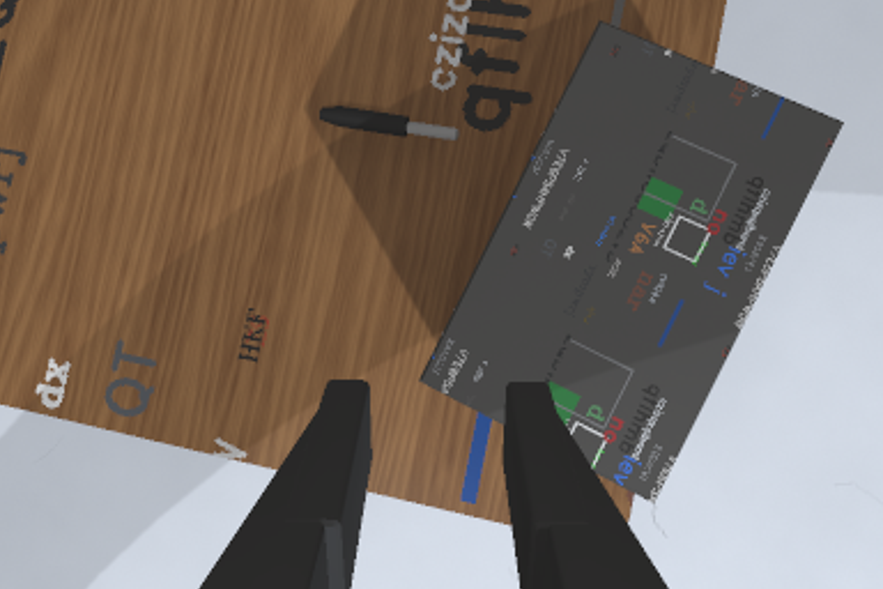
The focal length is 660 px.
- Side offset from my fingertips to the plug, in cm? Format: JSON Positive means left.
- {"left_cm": 1.9}
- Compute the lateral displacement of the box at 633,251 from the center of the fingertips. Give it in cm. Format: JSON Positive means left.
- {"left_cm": -4.4}
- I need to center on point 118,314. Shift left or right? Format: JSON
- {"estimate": "left"}
